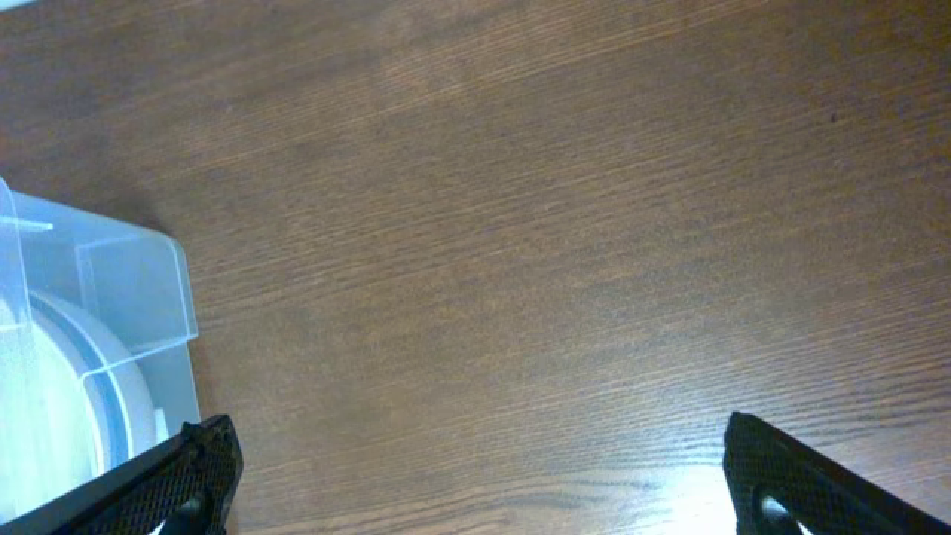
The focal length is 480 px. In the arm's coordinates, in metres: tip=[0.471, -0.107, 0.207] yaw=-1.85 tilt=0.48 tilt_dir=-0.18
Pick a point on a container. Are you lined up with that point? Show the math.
Container: at (61, 361)
Spot straight below the gripper: (489, 336)
Gap right in the image ≈ -0.223 m
Gap up in the image ≈ -0.010 m
Image right, in the arm's axes = (cos(yaw), sin(yaw)) = (cos(-1.85), sin(-1.85)) = (-0.276, -0.961)
Image up, in the arm's axes = (-sin(yaw), cos(yaw)) = (0.961, -0.276)
Move = gap right · image right + gap up · image up = -0.223 · (-0.276, -0.961) + (-0.010) · (0.961, -0.276) = (0.052, 0.217) m
New position = tip + move = (0.471, -0.107) + (0.052, 0.217) = (0.523, 0.110) m
Distance to move = √(0.052² + 0.217²) = 0.223 m
Lined up (within 0.02 m)? 0.223 ≥ 0.02, so no
